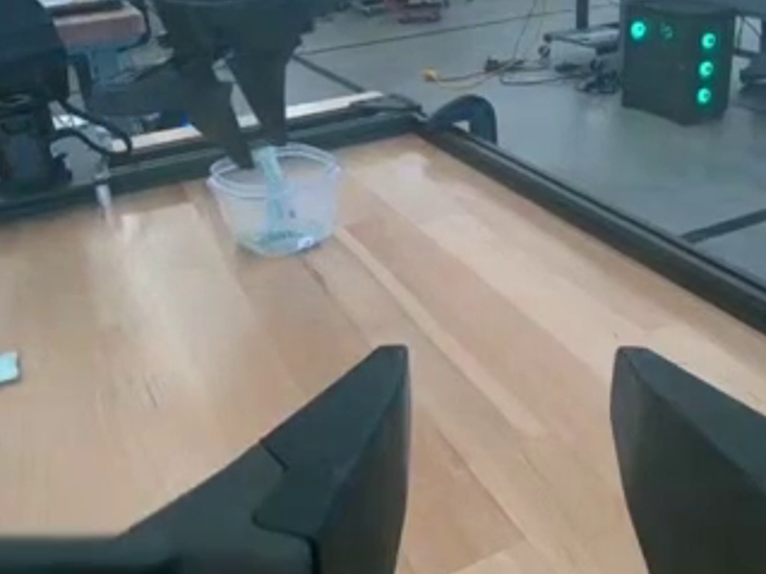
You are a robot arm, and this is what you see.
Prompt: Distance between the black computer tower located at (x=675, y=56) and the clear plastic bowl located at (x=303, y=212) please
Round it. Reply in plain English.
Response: The black computer tower located at (x=675, y=56) and the clear plastic bowl located at (x=303, y=212) sit about 123 inches from each other.

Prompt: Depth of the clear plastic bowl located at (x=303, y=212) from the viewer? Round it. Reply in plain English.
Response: Relative to the camera, the clear plastic bowl located at (x=303, y=212) sits at a depth of 22 inches.

